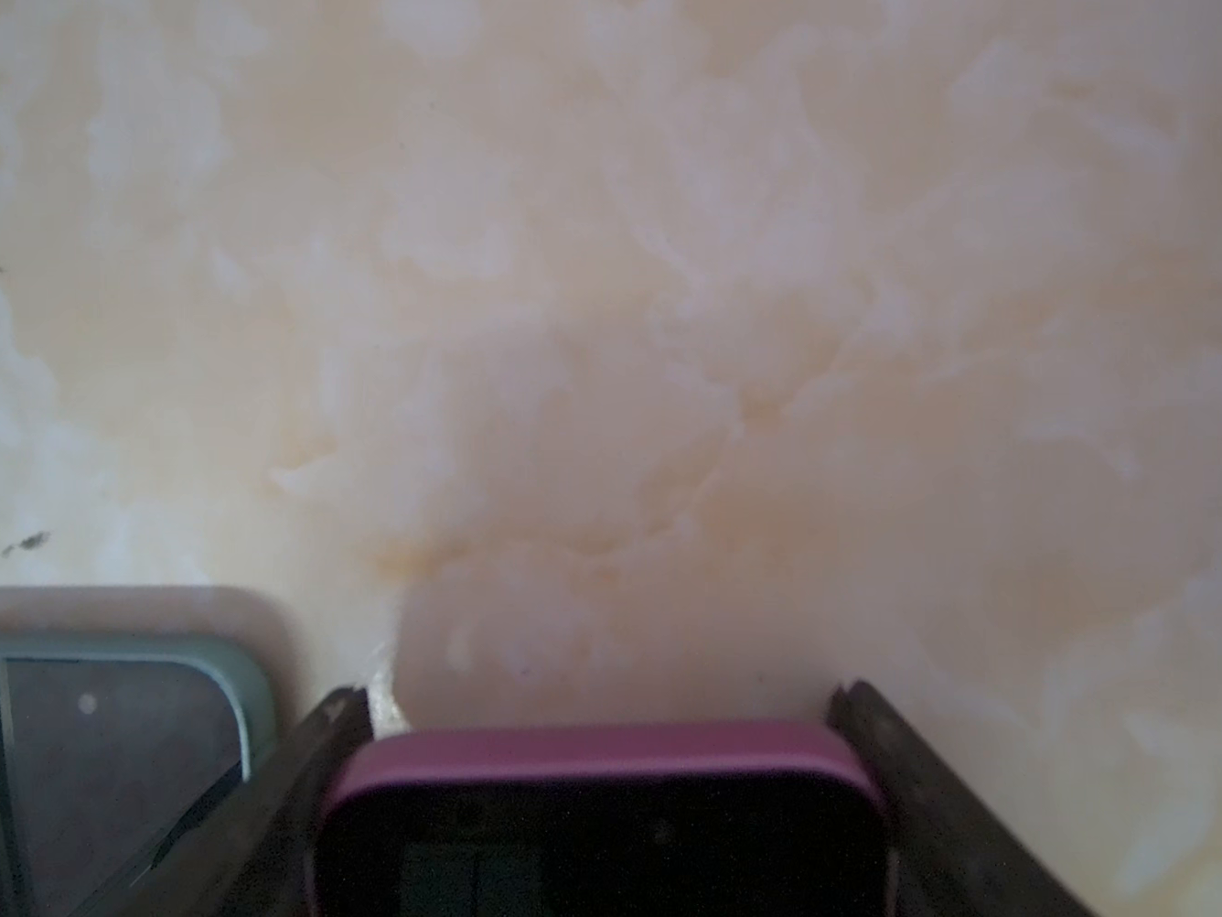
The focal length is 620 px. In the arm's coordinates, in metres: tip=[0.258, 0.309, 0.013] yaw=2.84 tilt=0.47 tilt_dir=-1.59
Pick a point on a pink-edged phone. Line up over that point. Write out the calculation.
Pink-edged phone: pixel (502, 847)
Spot straight below the gripper: (590, 722)
Gap right in the picture: about -0.009 m
Gap up in the picture: about -0.007 m
Picture right, in the arm's axes = (cos(yaw), sin(yaw)) = (cos(2.84), sin(2.84)) = (-0.955, 0.297)
Picture up, in the arm's axes = (-sin(yaw), cos(yaw)) = (-0.297, -0.955)
Move = gap right * picture right + gap up * picture up = -0.009 * (-0.955, 0.297) + (-0.007) * (-0.297, -0.955) = (0.011, 0.004) m
New position = tip + move = (0.258, 0.309) + (0.011, 0.004) = (0.269, 0.313) m
Distance to move = sqrt(0.011^2 + 0.004^2) = 0.012 m
Lined up to begin with (within 0.02 m)? 0.012 < 0.02, so yes
